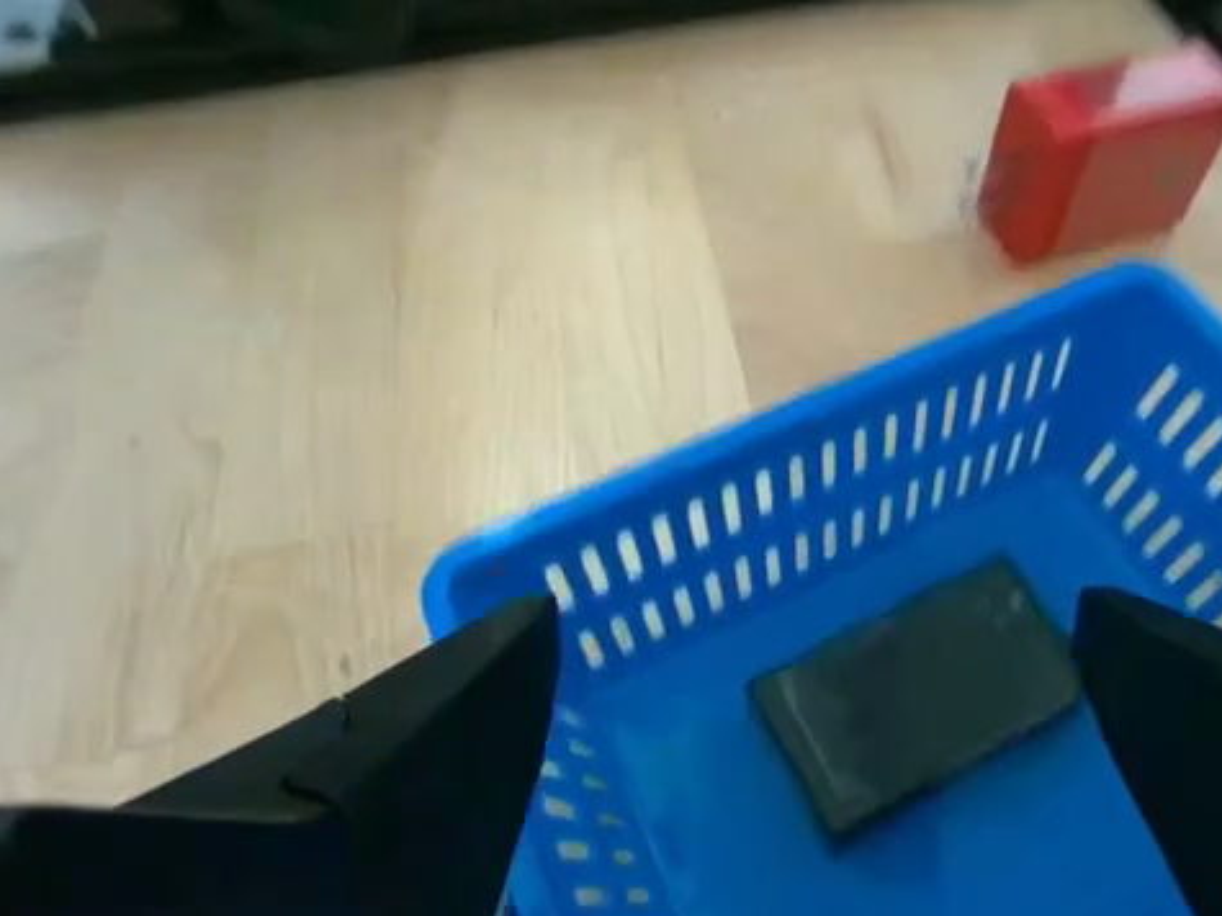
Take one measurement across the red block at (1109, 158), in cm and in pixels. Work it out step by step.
Physical size ≈ 5.1 cm
Edge pixels: (1089, 66), (1128, 239)
Size in the image = sqrt((1128 - 1089)^2 + (239 - 66)^2) = 177 px
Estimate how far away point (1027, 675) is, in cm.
16.7
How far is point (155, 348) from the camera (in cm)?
23.8
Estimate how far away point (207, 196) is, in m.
0.273
